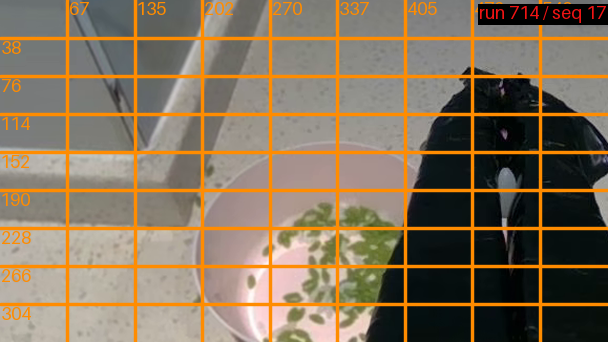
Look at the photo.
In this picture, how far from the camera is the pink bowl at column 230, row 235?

352 mm

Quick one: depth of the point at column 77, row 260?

386 mm

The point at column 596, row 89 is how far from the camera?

420 mm

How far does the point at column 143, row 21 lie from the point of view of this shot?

364 mm

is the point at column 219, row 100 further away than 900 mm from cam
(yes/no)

no

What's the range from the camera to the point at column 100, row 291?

371 mm

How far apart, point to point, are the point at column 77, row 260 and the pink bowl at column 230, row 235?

89 mm

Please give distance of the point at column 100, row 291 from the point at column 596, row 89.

316 mm

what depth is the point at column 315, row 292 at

345 mm

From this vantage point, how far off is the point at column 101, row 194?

380 mm

